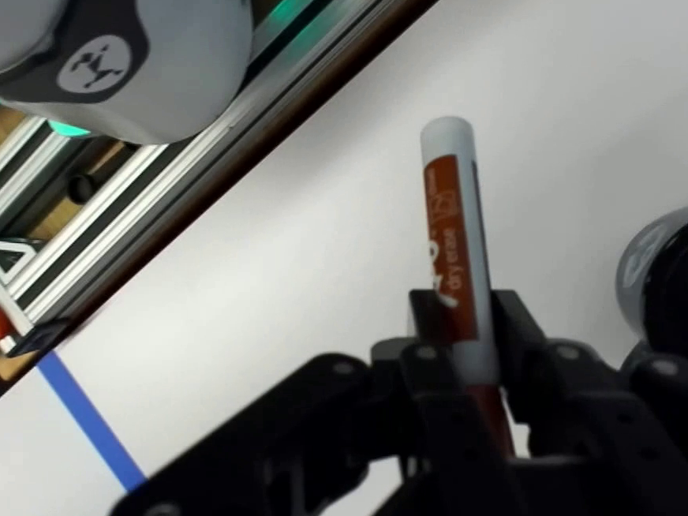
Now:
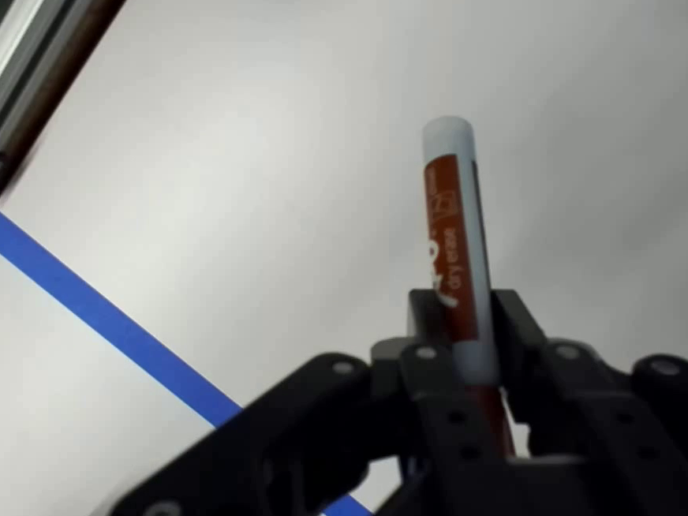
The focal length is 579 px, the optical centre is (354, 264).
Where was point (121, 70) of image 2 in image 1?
[167, 277]
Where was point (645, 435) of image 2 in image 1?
on the gripper
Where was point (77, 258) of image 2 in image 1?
[104, 401]
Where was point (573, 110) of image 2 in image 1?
hidden
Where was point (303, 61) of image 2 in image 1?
[301, 304]
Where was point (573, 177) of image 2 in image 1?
hidden
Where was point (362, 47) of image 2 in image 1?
[347, 306]
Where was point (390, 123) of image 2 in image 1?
hidden
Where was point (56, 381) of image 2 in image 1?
[66, 489]
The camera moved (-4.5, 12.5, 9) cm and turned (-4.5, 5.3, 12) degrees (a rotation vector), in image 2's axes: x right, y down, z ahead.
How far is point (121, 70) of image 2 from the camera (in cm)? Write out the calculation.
Same point in image 1: (167, 277)
Lens distortion: small
Without the rotation = (167, 277) rotated by (4.5, -5.3, -12) degrees = (109, 277)
Parallax in y = 277 - 70 = 207 px
Pixels from centre = 277 - 264 = 13 px
Depth = (focal length * move down - pixels from centre * move ahead) / parallax = (579 * 12.5 - 13 * 9) / 207 = (7237.5 - 117) / 207 = 7120.5 / 207 = 34.4 cm
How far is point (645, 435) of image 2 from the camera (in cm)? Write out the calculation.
Same point in image 1: it moves with the camera, so can't triangulate
Estimated depth ~ 9.3 cm
